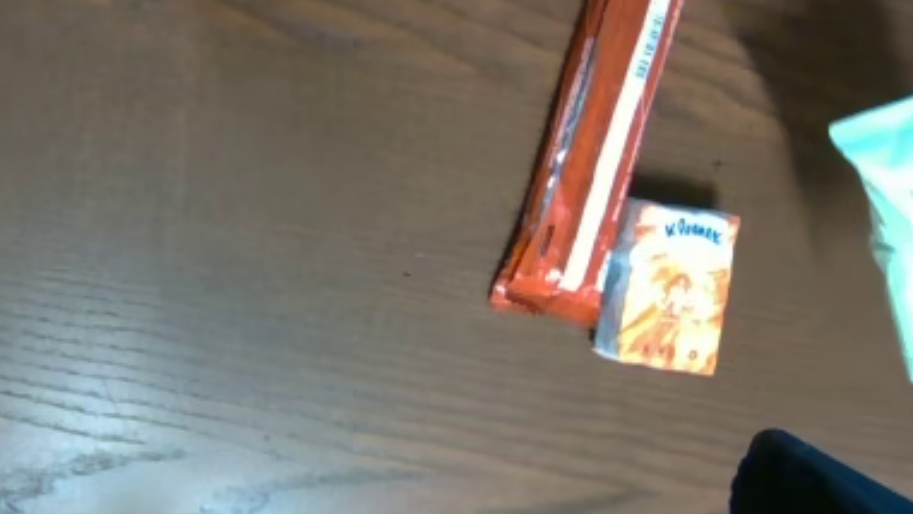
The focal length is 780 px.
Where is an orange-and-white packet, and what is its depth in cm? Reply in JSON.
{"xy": [549, 282], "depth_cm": 35.0}
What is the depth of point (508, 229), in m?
0.361
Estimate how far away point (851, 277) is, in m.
0.400
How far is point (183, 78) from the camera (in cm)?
32.9
